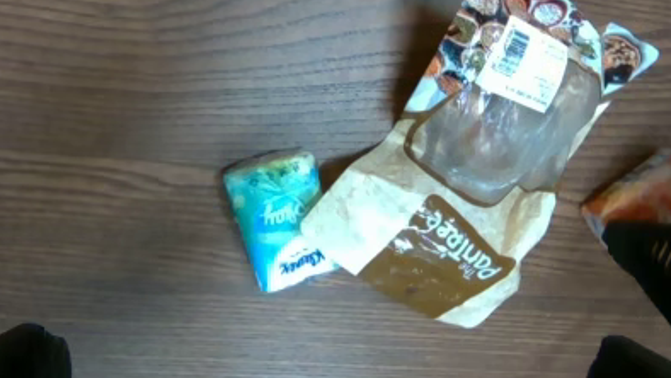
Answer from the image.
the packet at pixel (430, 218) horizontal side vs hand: right
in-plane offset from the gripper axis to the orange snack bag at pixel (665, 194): right by 9 inches, down by 4 inches
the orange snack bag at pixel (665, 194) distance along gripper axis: 9 inches
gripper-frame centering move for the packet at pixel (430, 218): right by 2 inches, down by 4 inches
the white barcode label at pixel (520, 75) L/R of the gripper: right
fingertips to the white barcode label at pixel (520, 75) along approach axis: 8 inches
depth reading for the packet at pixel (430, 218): 12 inches
